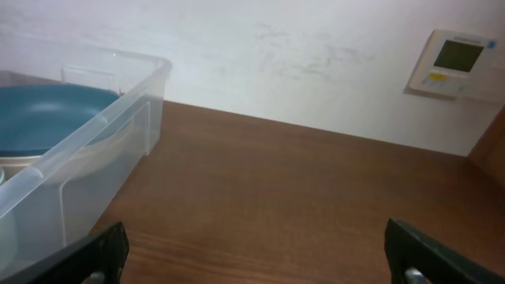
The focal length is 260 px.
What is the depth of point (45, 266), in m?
0.06
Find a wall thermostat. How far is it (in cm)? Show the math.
Position in the image: (454, 62)
Endpoints: (421, 58), (486, 70)
Size in pixels = √((486 - 421)² + (70 - 58)²) = 66 px
Physical size ≈ 13.9 cm
Depth = focal length × physical size / size in pixels = 260 × 13.9 / 66 = 54.8 cm
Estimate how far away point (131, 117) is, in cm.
30.8
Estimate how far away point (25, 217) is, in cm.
16.8
